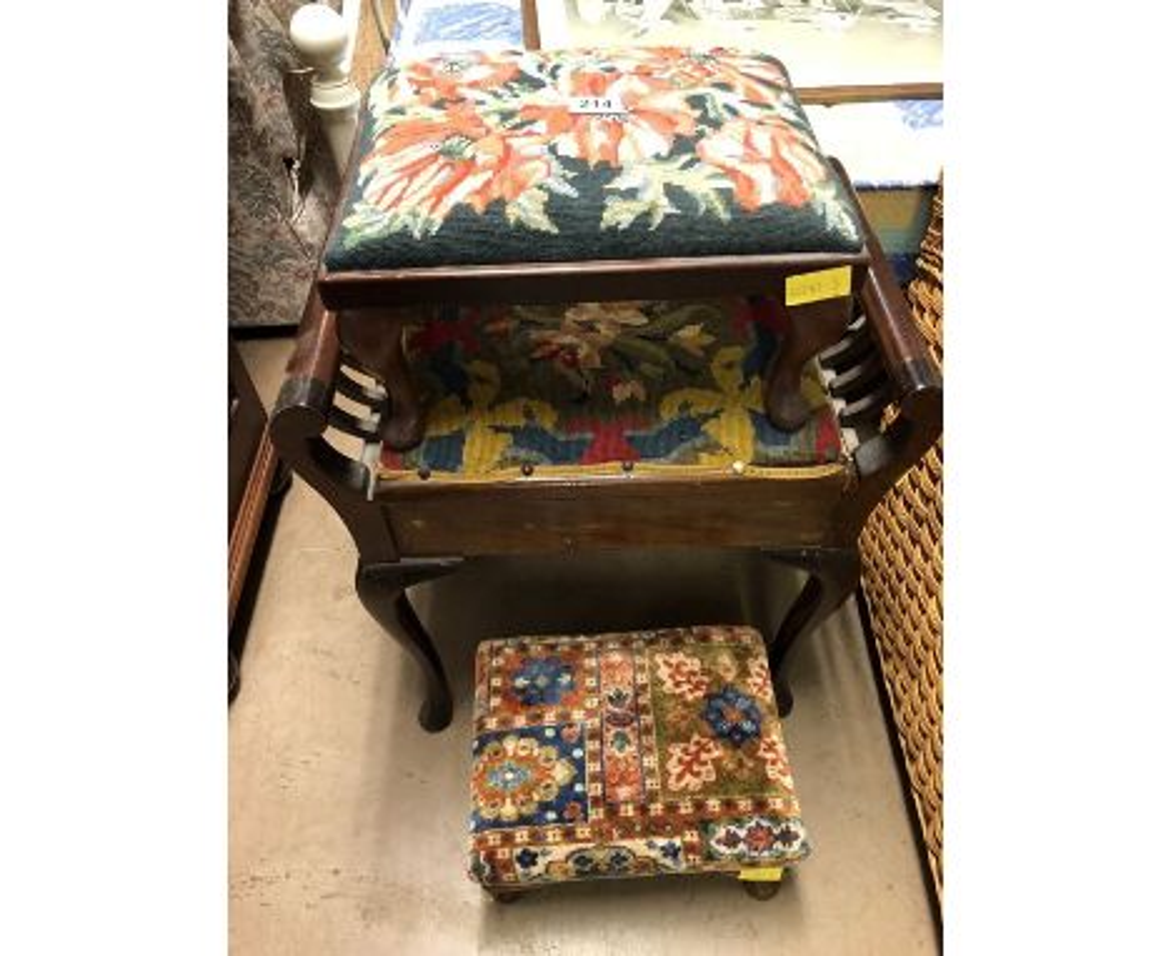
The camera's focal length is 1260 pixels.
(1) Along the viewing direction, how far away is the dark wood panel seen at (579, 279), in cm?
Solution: 99.0 centimeters, roughly.
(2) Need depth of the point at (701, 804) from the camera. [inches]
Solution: Looks like 47.5 inches.
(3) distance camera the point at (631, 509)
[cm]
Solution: 116.7 centimeters from the camera.
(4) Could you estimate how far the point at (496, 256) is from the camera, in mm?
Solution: Looks like 985 millimeters.
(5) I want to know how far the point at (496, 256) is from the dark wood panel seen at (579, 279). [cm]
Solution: approx 6.7 centimeters
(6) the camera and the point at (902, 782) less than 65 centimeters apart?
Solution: No.
